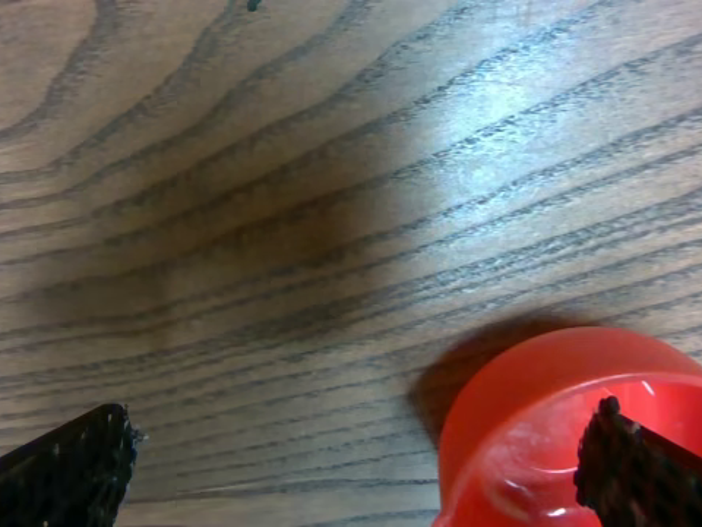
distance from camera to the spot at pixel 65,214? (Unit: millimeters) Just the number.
111
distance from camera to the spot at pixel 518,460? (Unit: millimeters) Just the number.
114
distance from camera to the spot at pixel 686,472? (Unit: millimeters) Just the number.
68
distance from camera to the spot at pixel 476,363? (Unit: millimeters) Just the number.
114
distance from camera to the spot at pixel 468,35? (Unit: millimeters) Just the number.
99
